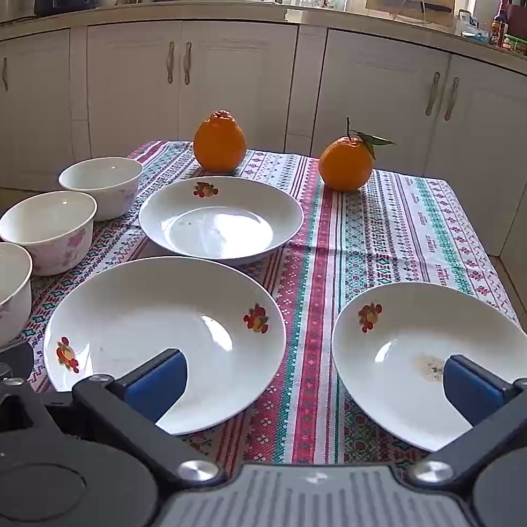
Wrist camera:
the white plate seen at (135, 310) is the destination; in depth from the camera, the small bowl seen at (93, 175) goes closer
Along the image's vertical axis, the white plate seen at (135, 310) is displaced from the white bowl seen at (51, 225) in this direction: down.
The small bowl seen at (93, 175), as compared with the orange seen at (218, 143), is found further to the left in the image.
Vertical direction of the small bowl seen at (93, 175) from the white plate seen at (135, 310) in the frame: up
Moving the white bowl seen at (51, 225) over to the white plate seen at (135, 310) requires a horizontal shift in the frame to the right.
